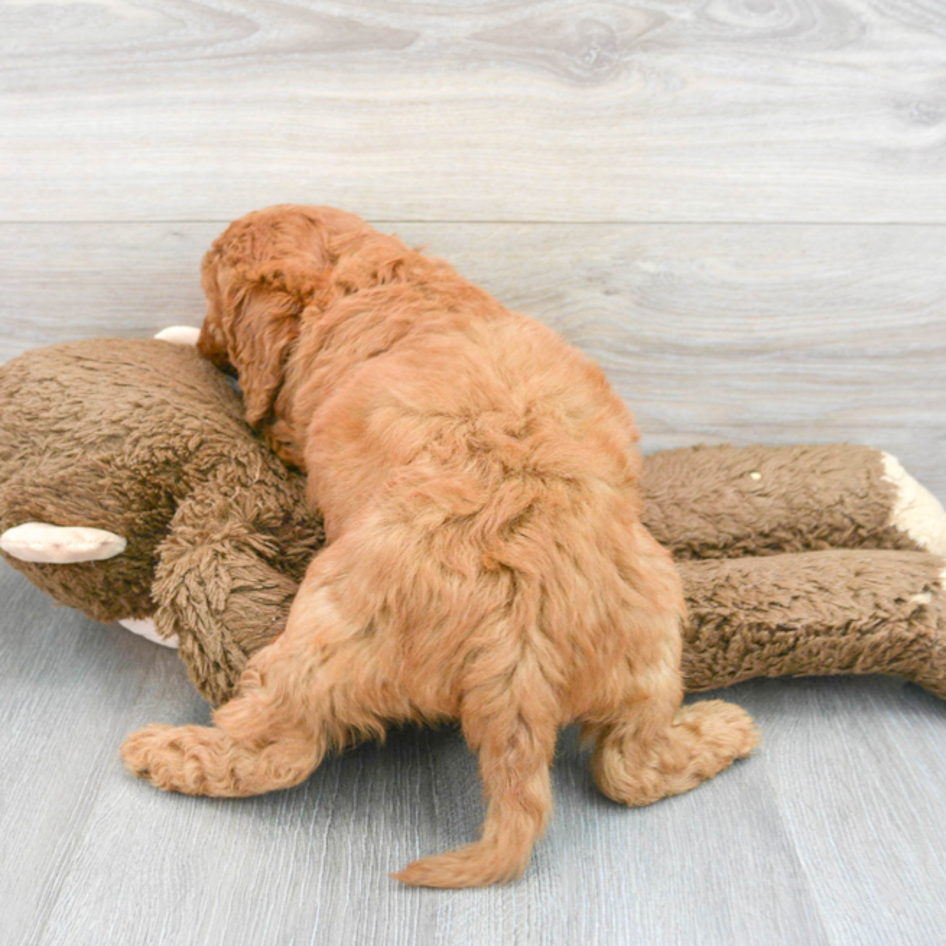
<question>what is distance of the golden puppy seen at (441, 542) to the camera
Give it in cm. Number only.</question>
<answer>63.0</answer>
<question>what is distance of the stuffed animal toy seen at (244, 537) to the camera
Give it in cm. Number only.</question>
<answer>73.2</answer>
<question>what is distance of point (198, 641) to the camera
Give it in cm. Number only.</question>
<answer>71.3</answer>
